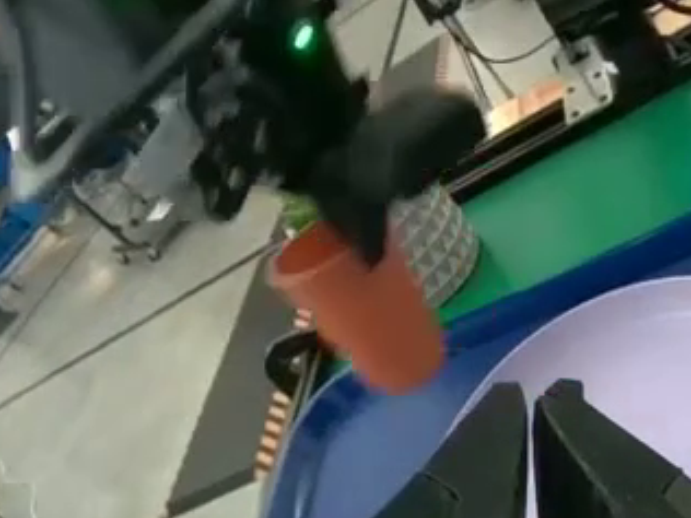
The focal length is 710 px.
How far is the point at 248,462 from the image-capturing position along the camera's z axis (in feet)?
8.636

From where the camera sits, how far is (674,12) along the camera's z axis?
24.94 inches

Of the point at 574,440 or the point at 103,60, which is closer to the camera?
the point at 574,440

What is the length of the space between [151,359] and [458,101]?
3937 millimetres

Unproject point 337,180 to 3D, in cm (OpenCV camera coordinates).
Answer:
(-0.2, -3.5, 32.3)

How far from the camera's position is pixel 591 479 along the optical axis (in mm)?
68

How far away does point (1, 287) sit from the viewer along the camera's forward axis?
614.9 cm

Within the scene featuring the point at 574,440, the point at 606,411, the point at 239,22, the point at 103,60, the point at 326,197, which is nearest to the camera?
the point at 574,440

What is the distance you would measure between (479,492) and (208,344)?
3.705 meters

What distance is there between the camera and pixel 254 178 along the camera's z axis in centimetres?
32.8

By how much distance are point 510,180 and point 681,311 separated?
0.341m

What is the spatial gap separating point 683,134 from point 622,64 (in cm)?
10.2

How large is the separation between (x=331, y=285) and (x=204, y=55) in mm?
141

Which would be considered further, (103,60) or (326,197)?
(326,197)

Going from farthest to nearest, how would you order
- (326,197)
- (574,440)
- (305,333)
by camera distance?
(305,333) > (326,197) > (574,440)

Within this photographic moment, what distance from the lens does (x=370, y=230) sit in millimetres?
360

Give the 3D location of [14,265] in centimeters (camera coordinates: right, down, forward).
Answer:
(-259.6, 6.3, 614.7)

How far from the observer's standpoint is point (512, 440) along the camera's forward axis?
0.080 metres

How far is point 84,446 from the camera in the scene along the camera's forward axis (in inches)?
149.32

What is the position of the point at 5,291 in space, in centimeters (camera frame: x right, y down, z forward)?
(-268.3, 27.5, 618.7)

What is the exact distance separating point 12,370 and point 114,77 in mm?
5744

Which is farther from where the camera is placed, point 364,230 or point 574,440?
point 364,230

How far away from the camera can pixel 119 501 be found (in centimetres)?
311.1
